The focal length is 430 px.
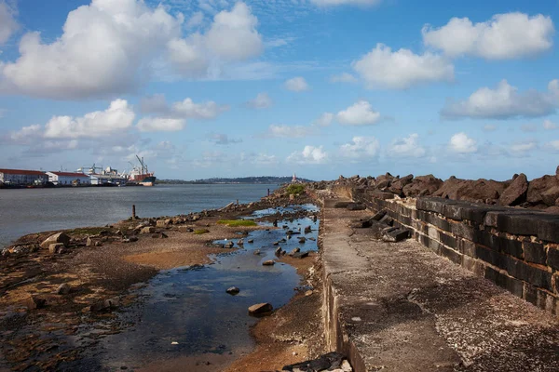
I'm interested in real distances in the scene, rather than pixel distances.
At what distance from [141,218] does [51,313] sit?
77.9 feet

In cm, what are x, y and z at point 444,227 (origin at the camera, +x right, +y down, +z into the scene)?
(246, 62, 635)

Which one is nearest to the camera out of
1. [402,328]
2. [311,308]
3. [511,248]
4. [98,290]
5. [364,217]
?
[402,328]

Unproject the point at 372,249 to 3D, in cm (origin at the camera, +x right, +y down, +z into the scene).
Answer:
(162, 112, 747)

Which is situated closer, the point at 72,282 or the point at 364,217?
the point at 72,282

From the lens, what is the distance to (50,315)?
775cm

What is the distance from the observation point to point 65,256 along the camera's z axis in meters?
13.9

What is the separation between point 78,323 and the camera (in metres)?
7.39

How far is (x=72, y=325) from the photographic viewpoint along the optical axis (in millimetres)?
7285

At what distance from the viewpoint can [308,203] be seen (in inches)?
1690

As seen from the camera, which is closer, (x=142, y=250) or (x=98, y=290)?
(x=98, y=290)

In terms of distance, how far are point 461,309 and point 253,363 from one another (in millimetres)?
3066

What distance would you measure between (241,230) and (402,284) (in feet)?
55.2

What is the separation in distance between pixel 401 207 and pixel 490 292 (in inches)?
203

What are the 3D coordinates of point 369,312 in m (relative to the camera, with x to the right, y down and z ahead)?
(0.84, 1.18, 3.98)

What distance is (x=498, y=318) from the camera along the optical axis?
11.8 feet

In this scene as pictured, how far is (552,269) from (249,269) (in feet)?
30.2

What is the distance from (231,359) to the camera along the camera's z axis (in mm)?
6098

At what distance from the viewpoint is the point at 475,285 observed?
4680mm

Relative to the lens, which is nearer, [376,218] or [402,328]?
[402,328]

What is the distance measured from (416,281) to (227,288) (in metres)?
5.74

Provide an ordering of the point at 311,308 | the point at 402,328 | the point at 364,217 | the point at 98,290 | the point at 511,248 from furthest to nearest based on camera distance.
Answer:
the point at 364,217 > the point at 98,290 > the point at 311,308 > the point at 511,248 > the point at 402,328

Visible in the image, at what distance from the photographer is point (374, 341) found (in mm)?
3262
